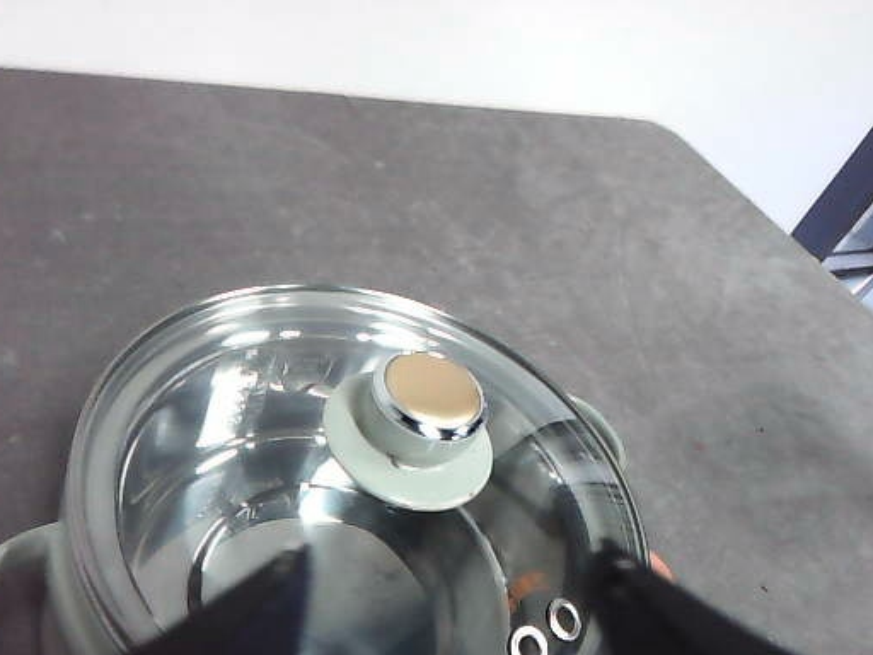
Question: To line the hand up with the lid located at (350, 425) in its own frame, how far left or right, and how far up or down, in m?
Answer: 0.039 to the left; 0.037 down

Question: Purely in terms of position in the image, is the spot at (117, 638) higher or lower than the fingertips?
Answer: lower

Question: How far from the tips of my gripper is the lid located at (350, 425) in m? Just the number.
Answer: 0.167

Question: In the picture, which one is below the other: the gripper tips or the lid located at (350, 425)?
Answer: the gripper tips

